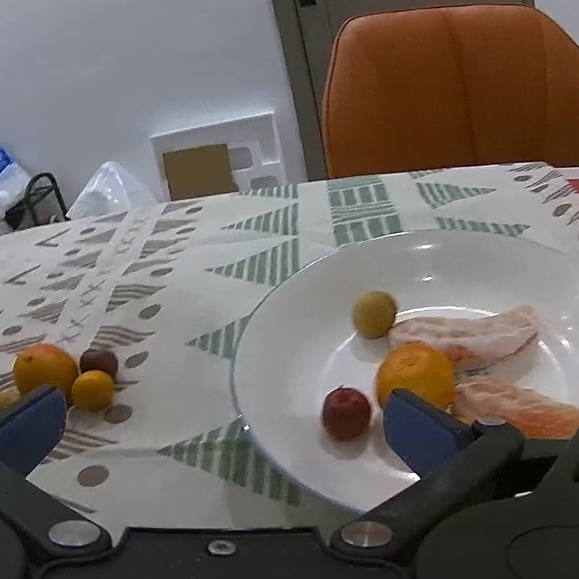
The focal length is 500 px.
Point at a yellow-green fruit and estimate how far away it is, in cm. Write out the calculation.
Position in the image: (375, 315)
Opposite edges: (374, 290), (374, 339)
Apparent span = 339 − 290 = 49 px
Real span ≈ 2.8 cm
Depth = focal length × real span ÷ apparent span = 500 × 2.8 ÷ 49 = 28.6 cm
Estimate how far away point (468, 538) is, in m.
0.051
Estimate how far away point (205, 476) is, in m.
0.229
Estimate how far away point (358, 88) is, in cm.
64.6
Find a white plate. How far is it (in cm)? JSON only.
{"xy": [508, 265], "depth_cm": 26.4}
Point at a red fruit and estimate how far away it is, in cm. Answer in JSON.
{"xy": [346, 411], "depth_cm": 21.6}
